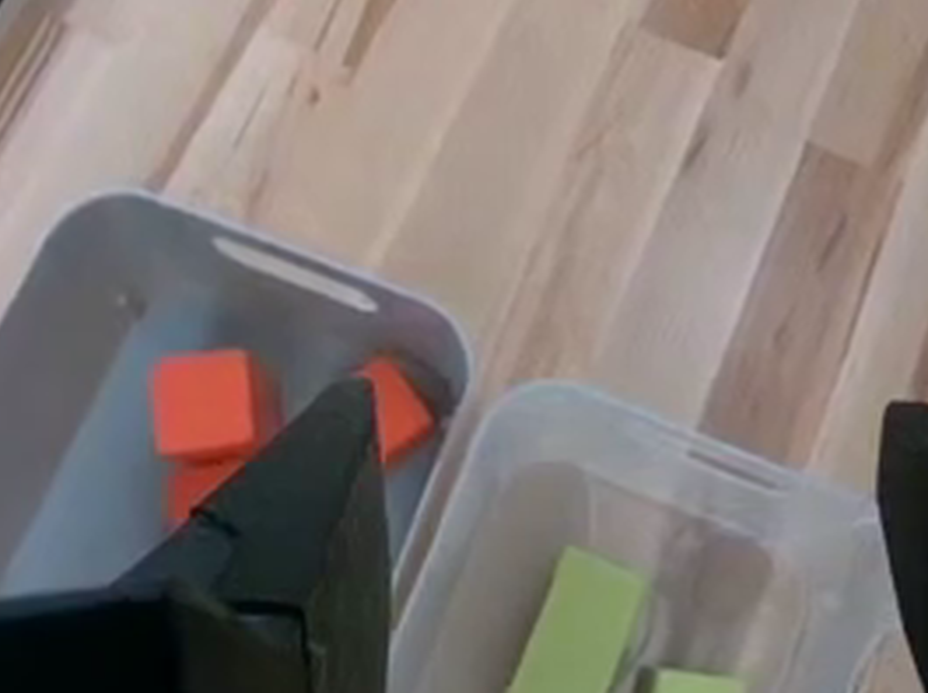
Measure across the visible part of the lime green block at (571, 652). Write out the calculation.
Physical size ≈ 3.2 cm
Endpoints: (531, 636), (619, 671)
Size in the image = √((619 − 531)² + (671 − 636)²) = 95 px
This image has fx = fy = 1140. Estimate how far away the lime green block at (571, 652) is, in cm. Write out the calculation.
Depth = focal length × physical size / size in the image = 1140 × 3.2 / 95 = 38.4 cm
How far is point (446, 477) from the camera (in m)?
0.411
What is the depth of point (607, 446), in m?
0.423
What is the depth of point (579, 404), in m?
0.423
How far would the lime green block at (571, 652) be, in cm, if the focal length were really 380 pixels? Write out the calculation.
Depth = focal length × physical size / size in the image = 380 × 3.2 / 95 = 12.8 cm
